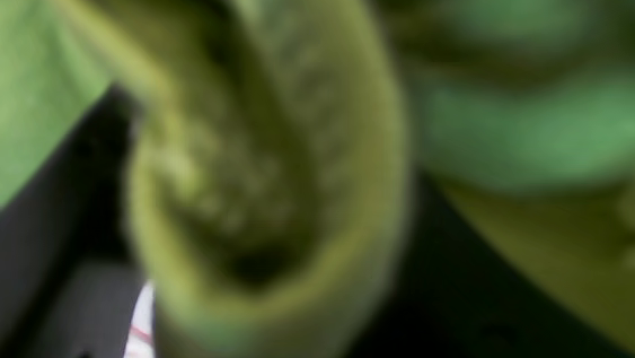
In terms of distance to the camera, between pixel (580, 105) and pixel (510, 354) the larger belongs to pixel (580, 105).
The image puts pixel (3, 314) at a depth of 0.056 m.
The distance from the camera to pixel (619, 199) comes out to 0.148 m.
